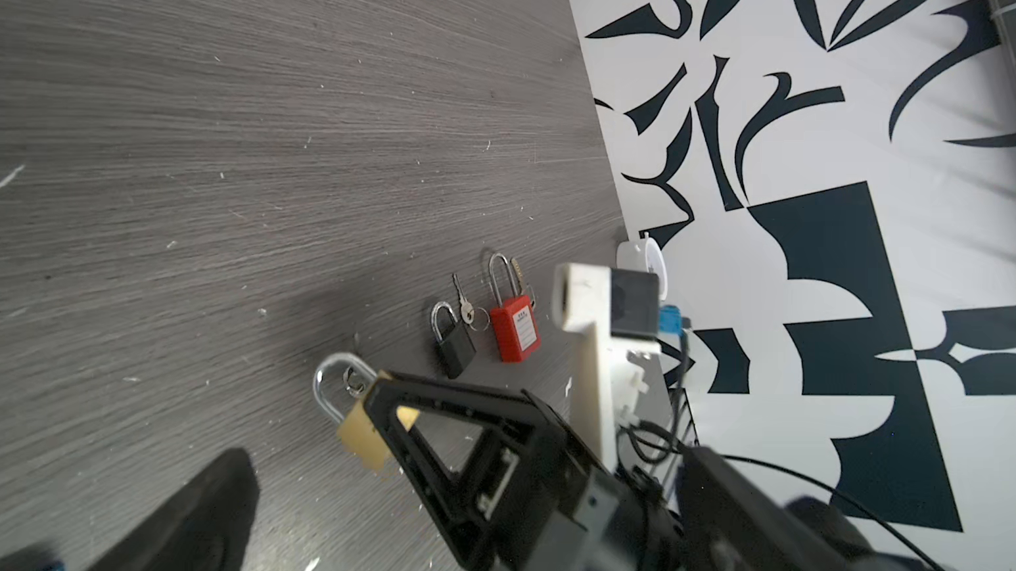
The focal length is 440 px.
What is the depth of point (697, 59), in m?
0.666
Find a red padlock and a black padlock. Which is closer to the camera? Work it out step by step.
Red padlock: at (510, 314), depth ≈ 37.4 cm
Black padlock: at (457, 352), depth ≈ 32.8 cm
Depths: 32.8 < 37.4
Closer: black padlock
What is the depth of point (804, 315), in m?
0.620
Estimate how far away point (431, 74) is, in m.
0.391
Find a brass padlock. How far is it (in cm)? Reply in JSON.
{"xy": [357, 432], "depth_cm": 22.0}
